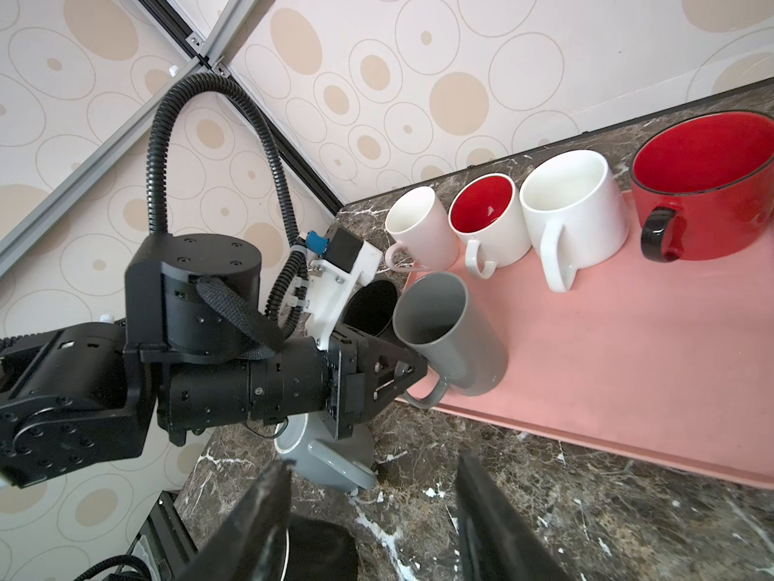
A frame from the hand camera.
For an arm entering from the left edge of the camera's view, which of the handle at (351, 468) or the mug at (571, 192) is first in line? The handle.
Suppose the mug gets carried past the handle to its far side. Would it go left or right across the image? Left.
